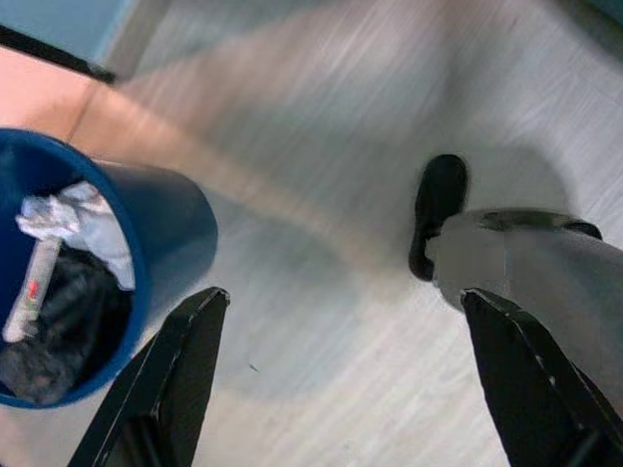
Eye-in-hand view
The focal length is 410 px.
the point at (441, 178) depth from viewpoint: 55.5 centimetres
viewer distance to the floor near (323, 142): 60.5 centimetres
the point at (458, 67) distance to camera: 56.7 centimetres
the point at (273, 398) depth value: 68.5 centimetres
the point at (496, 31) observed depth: 55.3 centimetres
